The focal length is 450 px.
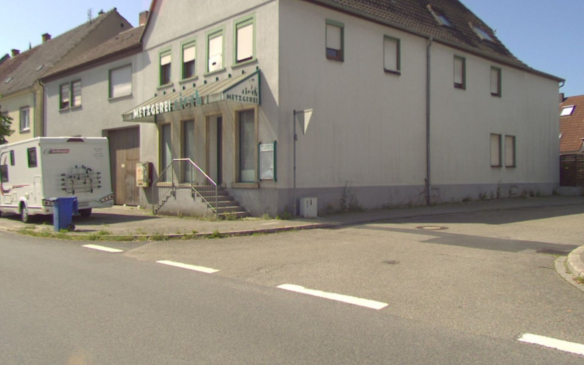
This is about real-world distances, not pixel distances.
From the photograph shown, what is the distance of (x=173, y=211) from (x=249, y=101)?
15.3 feet

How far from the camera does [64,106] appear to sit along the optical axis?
25080 mm

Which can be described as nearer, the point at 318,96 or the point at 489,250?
the point at 489,250

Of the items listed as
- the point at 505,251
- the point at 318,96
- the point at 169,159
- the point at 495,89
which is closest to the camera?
the point at 505,251

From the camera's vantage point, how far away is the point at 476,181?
2064 centimetres

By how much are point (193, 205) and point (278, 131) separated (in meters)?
3.67

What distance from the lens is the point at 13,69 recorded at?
38.7 metres

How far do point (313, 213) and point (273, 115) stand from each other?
3211 mm

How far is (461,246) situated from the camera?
8.73 m

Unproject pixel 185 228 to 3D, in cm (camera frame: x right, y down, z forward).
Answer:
(-293, 122, 1231)

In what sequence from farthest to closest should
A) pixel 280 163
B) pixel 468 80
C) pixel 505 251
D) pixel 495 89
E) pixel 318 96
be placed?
1. pixel 495 89
2. pixel 468 80
3. pixel 318 96
4. pixel 280 163
5. pixel 505 251

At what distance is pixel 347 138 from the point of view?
15.5 meters

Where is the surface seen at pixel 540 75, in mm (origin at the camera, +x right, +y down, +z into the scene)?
(13670, -5729, 24639)

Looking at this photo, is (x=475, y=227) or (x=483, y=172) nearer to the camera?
(x=475, y=227)

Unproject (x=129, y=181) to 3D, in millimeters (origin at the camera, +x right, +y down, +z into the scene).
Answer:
(-7613, -51, 21028)

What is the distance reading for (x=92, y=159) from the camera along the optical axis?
609 inches

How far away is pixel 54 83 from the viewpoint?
25395mm

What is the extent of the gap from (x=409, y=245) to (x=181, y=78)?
470 inches

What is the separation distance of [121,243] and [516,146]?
20.3 m

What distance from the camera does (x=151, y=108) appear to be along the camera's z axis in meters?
16.0

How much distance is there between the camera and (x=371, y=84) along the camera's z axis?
16204 millimetres

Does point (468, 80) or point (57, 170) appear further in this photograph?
point (468, 80)

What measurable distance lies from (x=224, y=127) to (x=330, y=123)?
12.0 ft
